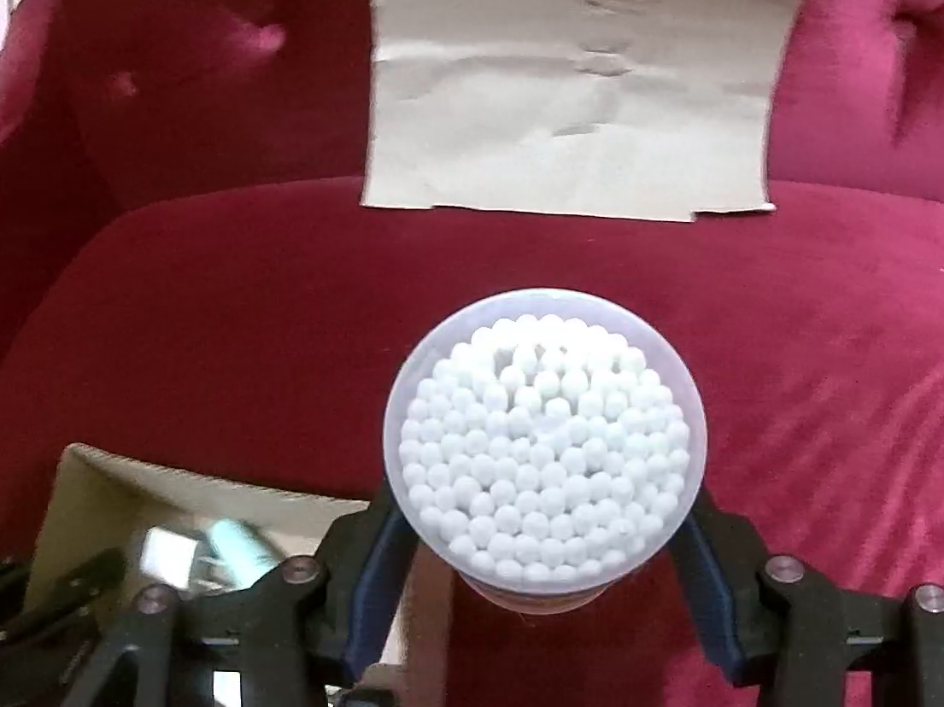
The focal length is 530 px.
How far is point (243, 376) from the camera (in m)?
0.29
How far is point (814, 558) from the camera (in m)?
0.21
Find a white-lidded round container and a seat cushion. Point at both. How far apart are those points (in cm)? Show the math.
White-lidded round container: pixel (565, 303), depth ≈ 9.8 cm
Seat cushion: pixel (911, 376), depth ≈ 26.4 cm
Offset in the image plane ≈ 22.5 cm
Depth offset = 26.4 - 9.8 = 16.6 cm
Total distance = √(offset in the image plane² + depth offset²) = √(22.5² + 16.6²) = 28.0 cm
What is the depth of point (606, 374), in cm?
9.2
